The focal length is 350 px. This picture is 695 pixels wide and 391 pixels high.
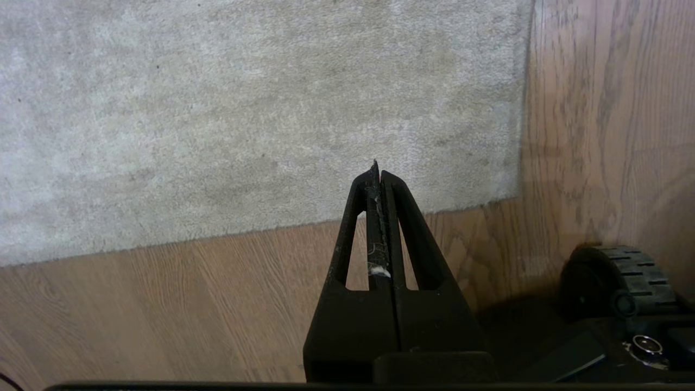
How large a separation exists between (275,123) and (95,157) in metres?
0.25

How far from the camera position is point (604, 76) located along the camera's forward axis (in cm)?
42.1

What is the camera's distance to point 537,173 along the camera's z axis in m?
0.47

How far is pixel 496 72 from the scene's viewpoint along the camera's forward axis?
0.41m

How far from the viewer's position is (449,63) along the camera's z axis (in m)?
0.41

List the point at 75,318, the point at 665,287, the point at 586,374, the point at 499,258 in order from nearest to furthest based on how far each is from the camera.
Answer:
the point at 586,374 < the point at 665,287 < the point at 499,258 < the point at 75,318

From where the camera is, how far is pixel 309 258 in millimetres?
534

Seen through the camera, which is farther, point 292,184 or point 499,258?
point 499,258

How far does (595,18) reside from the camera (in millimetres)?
396

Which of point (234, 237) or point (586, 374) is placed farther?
point (234, 237)

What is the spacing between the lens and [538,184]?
0.48 meters

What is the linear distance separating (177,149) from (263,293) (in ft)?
0.84

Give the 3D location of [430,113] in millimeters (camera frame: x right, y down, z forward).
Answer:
(99, -106, 427)

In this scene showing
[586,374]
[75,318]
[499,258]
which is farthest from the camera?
[75,318]

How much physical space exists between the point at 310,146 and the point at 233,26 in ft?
0.53

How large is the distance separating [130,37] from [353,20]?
26.1 cm

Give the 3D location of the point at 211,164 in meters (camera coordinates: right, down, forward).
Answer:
(-0.182, -0.048, 0.467)

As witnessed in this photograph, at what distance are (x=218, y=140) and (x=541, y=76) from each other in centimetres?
40.9

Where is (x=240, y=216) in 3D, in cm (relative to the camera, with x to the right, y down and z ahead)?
(-15.2, 2.3, 49.7)

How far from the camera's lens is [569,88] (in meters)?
0.43

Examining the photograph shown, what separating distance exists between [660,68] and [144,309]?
2.651ft

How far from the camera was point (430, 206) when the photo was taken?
46.8 cm
